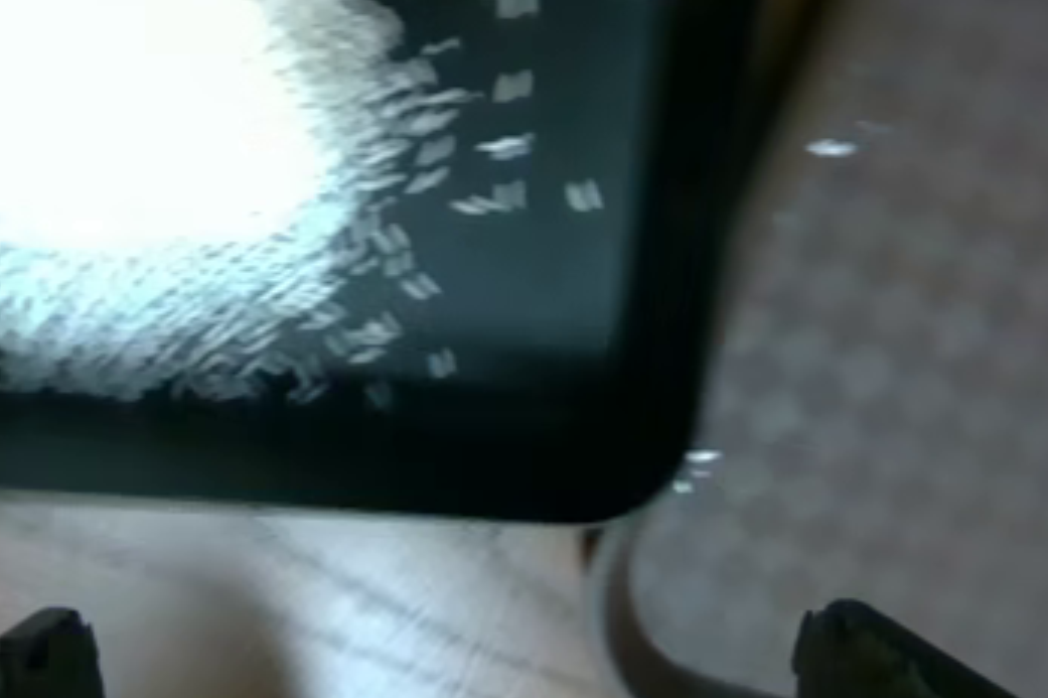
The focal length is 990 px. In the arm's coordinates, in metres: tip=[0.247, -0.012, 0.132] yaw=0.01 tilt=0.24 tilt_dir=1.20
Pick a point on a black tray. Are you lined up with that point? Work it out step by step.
Black tray: at (545, 433)
Going straight down, the gripper lands at: (384, 316)
Offset right in the picture ≈ 0.039 m
Offset up in the picture ≈ -0.029 m
Picture right, in the arm's axes = (cos(yaw), sin(yaw)) = (cos(0.01), sin(0.01)) = (1.000, 0.010)
Picture up, in the arm's axes = (-sin(yaw), cos(yaw)) = (-0.010, 1.000)
Move = offset right × picture right + offset up × picture up = 0.039 × (1.000, 0.010) + (-0.029) × (-0.010, 1.000) = (0.039, -0.029) m
Target = tip + move = (0.247, -0.012) + (0.039, -0.029) = (0.286, -0.041) m
Distance to move = √(0.039² + (-0.029)²) = 0.049 m
Lined up (within 0.02 m)? 0.049 ≥ 0.02, so no
